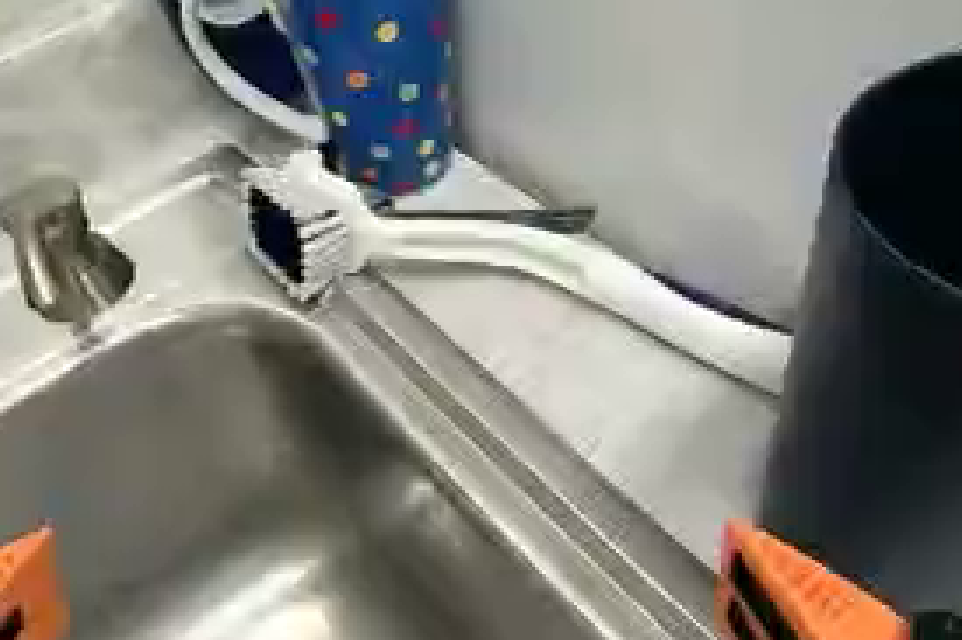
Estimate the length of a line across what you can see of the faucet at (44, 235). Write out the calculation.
Actual size ≈ 6.9 cm
Edges: (12, 192), (100, 310)
Size in pixels = sqrt((100 - 12)^2 + (310 - 192)^2) = 147 px
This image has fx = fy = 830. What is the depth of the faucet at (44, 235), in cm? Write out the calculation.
Distance = focal length * actual size / size in pixels = 830 * 6.9 / 147 = 39.0 cm
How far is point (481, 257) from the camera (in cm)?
38.5
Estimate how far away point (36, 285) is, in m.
0.413
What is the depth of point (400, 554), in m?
0.446
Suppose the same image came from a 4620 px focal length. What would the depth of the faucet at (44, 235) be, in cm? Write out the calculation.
Distance = focal length * actual size / size in pixels = 4620 * 6.9 / 147 = 216.9 cm
